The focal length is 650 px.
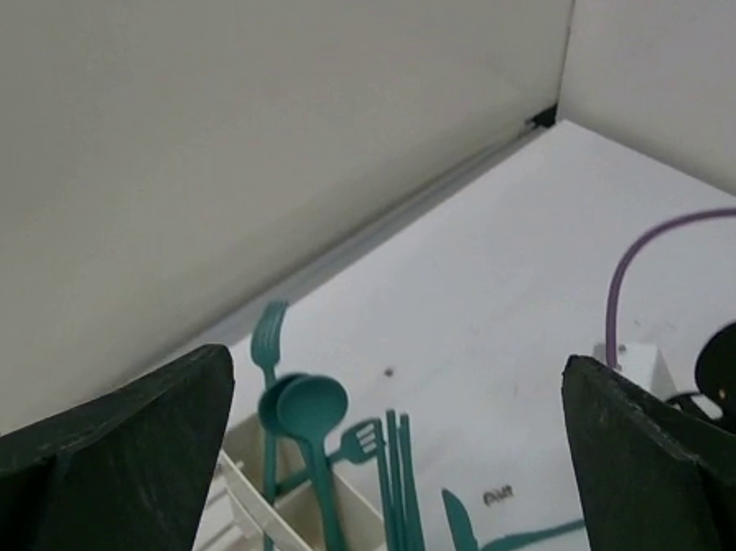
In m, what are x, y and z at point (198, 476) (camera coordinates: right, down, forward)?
(-0.034, 0.040, 0.131)

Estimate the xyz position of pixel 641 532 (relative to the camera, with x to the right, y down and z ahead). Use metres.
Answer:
(0.040, 0.038, 0.091)

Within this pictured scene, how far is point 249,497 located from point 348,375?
0.28 metres

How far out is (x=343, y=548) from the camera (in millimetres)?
402

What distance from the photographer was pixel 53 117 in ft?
1.67

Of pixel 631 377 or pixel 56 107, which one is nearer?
pixel 631 377

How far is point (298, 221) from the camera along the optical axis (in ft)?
2.48

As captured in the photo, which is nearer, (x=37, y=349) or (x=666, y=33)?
(x=37, y=349)

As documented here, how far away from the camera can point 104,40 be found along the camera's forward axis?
50.2 cm

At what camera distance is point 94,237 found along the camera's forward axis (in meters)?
0.59

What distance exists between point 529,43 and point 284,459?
2.217 feet

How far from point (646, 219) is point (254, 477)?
1.962ft

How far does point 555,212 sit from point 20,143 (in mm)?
596

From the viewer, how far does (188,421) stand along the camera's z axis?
126 millimetres

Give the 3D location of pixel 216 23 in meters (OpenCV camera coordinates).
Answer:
(-0.126, -0.210, 0.556)

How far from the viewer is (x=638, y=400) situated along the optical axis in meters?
0.10

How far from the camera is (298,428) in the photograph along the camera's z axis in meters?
0.38

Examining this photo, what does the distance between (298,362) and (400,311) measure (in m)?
0.13

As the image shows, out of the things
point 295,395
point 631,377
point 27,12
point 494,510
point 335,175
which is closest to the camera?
point 295,395

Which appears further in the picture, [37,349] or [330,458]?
[37,349]

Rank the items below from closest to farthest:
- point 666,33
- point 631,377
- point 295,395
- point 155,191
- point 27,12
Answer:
1. point 295,395
2. point 631,377
3. point 27,12
4. point 155,191
5. point 666,33

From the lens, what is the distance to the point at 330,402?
38.4 cm

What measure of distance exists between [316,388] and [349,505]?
78 millimetres
